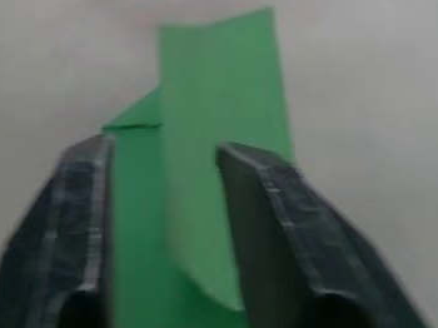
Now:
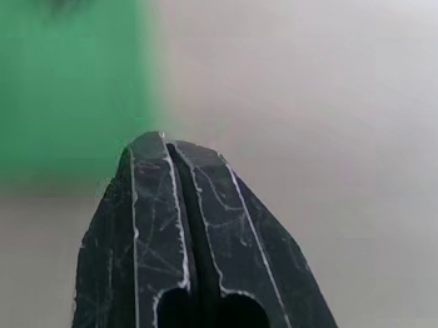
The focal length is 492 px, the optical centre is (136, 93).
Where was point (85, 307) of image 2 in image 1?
on the gripper
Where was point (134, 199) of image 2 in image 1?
on the gripper
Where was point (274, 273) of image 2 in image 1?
on the gripper
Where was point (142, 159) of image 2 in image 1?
on the gripper
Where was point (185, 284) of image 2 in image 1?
on the gripper
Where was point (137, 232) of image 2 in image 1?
on the gripper
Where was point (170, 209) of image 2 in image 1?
on the gripper
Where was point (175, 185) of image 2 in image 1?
on the gripper
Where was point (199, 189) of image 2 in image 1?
on the gripper
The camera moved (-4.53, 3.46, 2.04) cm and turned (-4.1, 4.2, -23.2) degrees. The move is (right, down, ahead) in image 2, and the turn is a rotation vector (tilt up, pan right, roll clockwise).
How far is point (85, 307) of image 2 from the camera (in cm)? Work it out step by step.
Same point in image 1: it moves with the camera, so can't triangulate
Depth by eye ~ 6.0 cm
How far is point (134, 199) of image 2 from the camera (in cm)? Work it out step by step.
Same point in image 1: it moves with the camera, so can't triangulate
Depth by eye ~ 6.8 cm
